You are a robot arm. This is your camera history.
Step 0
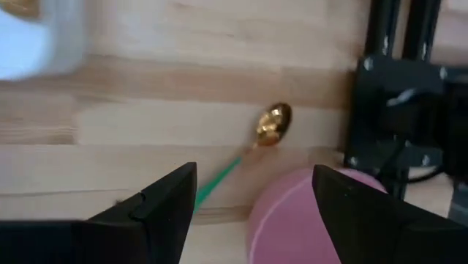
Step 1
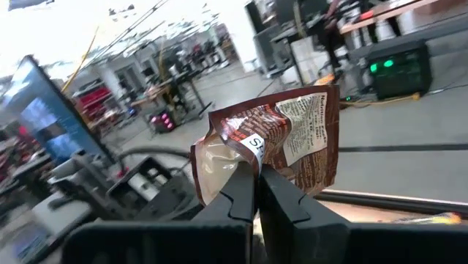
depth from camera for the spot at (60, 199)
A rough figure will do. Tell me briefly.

Looks like 1141 millimeters.

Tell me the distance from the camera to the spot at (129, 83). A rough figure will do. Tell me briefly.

Roughly 4948 millimeters from the viewpoint.

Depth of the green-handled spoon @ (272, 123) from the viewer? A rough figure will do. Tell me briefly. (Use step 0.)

256 millimeters.

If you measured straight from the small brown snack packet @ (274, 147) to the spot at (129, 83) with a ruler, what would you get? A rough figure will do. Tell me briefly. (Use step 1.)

Estimated: 5415 millimeters.

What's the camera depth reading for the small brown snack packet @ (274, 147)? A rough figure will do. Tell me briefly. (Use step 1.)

Approximately 116 millimeters.

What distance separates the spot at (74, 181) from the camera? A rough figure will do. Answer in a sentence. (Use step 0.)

I'd estimate 220 millimeters.

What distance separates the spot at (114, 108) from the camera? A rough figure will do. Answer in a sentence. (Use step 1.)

It's about 4956 millimeters away.

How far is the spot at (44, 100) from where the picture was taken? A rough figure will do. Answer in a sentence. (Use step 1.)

That's 826 millimeters.

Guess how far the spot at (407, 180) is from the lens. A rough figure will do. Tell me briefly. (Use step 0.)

303 millimeters from the camera.

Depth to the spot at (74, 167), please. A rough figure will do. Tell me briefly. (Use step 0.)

218 millimeters.

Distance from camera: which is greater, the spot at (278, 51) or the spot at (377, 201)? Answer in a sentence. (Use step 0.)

That's the spot at (278, 51).

